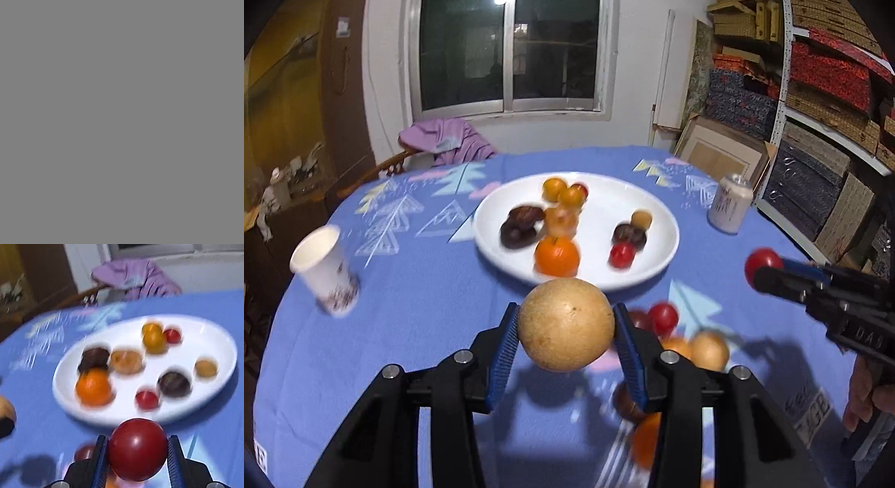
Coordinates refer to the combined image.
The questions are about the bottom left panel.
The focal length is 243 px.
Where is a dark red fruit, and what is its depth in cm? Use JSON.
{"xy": [138, 453], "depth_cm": 10.9}
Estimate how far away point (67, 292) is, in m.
1.424
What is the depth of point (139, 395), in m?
0.272
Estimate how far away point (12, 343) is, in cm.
59.3
